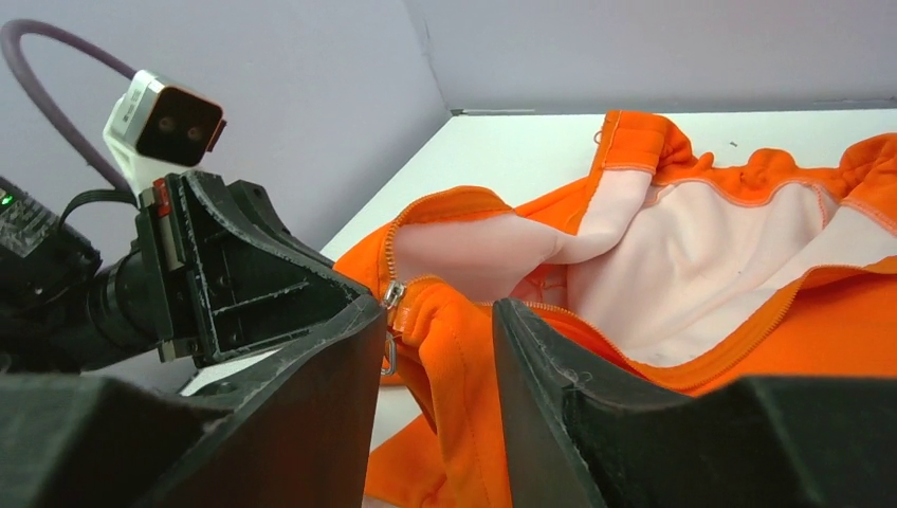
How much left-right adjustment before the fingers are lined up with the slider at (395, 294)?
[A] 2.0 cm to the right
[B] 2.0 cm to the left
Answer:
B
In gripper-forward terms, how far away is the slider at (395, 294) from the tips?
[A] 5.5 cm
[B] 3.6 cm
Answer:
B
